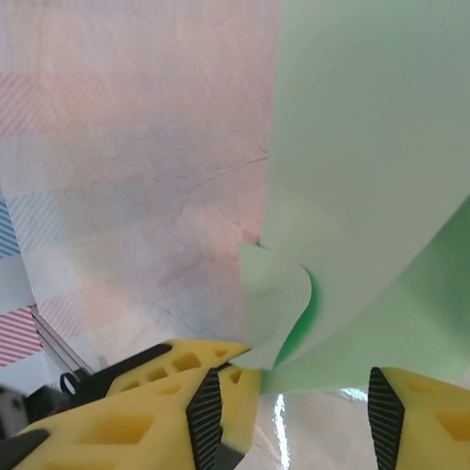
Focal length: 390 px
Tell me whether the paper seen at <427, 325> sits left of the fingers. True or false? false
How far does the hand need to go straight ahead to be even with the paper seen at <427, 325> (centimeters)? roughly 2.8 cm
